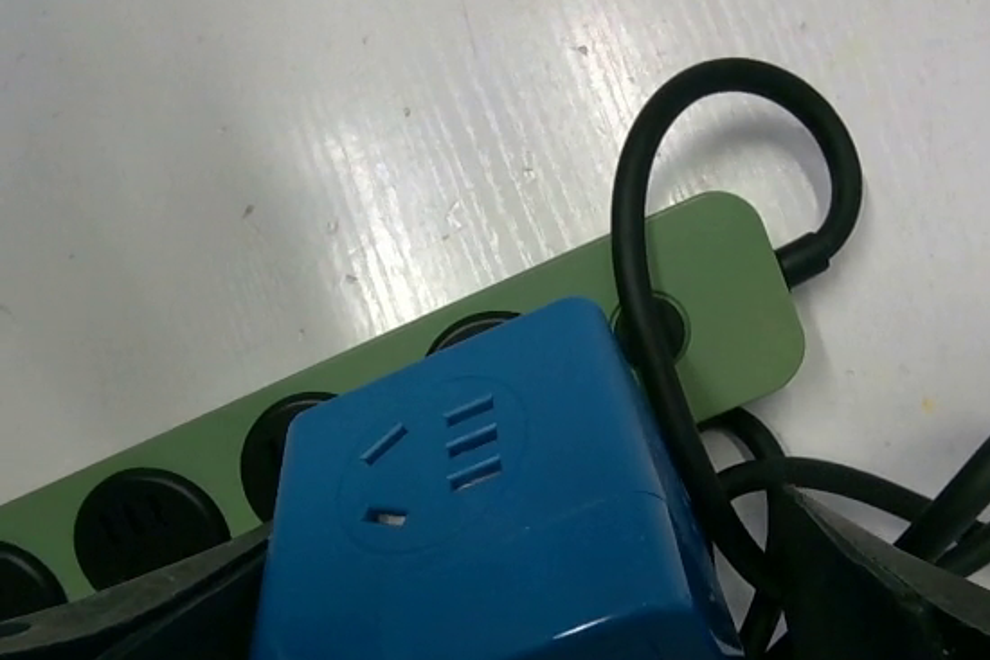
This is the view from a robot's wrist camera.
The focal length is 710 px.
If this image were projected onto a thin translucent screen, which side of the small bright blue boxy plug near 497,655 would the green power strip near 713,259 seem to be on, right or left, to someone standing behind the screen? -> left
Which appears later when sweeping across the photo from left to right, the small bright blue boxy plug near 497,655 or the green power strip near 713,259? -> the green power strip
